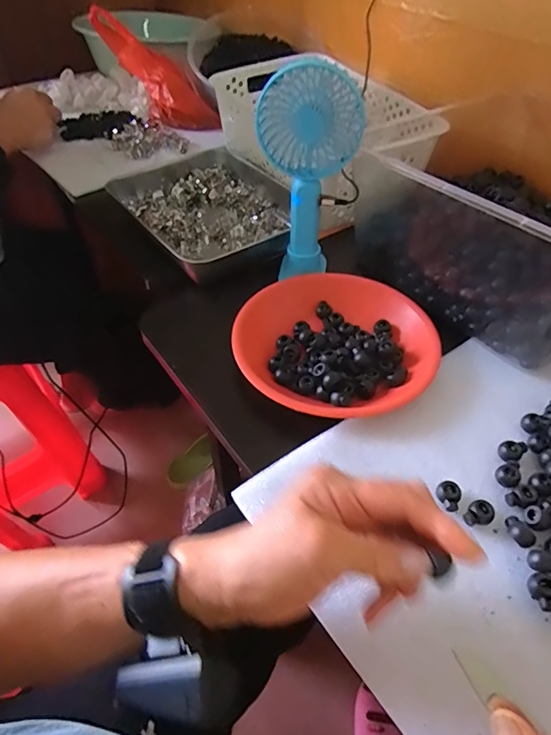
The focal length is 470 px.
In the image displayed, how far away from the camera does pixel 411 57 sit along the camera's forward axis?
79.2cm

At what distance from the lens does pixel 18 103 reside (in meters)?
0.750

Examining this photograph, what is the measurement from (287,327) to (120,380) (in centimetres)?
57.6

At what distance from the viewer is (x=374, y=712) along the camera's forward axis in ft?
2.753

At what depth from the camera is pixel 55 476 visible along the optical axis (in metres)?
1.042

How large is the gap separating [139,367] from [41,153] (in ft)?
1.334

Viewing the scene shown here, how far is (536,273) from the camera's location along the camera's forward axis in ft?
1.528

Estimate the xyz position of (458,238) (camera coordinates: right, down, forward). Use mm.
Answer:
(192, -135, 494)

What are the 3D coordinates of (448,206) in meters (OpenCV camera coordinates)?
(0.195, -0.182, 0.533)

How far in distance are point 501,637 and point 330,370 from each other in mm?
231

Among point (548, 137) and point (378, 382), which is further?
point (548, 137)

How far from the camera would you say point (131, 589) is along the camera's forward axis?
27.1 cm

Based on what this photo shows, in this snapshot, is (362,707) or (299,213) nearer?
(299,213)

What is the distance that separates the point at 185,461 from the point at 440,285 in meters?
0.880

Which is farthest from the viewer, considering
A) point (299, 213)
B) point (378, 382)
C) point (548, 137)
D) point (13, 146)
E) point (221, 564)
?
point (13, 146)

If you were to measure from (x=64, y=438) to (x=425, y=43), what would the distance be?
1008 mm

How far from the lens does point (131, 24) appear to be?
3.241 ft

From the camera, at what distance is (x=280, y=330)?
486 mm

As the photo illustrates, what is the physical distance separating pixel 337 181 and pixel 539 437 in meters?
0.371

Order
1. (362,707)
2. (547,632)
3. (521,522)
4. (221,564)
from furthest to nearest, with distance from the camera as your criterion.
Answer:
1. (362,707)
2. (521,522)
3. (547,632)
4. (221,564)

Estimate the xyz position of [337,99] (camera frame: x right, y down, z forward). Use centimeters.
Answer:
(5.8, -25.2, 44.2)

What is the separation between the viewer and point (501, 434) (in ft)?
1.313

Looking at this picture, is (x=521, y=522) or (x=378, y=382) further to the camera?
(x=378, y=382)
